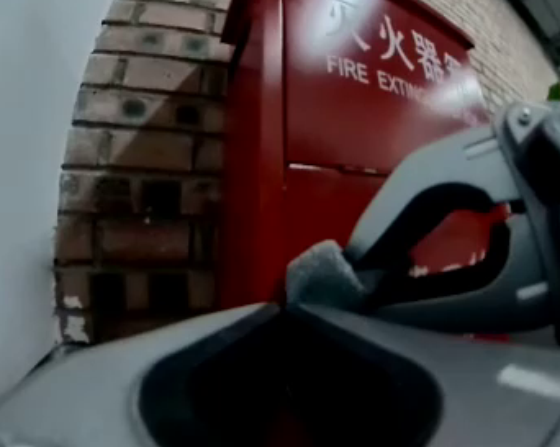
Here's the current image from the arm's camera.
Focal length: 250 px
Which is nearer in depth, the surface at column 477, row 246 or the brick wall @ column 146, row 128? The surface at column 477, row 246, it seems.
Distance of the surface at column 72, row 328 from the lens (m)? The surface at column 72, row 328 sits about 0.254 metres away.
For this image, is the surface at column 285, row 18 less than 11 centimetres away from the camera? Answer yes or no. No.
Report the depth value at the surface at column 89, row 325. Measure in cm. The surface at column 89, row 325 sits about 26.3 centimetres away.
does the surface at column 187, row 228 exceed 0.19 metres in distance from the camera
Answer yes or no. Yes.
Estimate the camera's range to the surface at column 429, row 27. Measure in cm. Close to 22.9 centimetres.
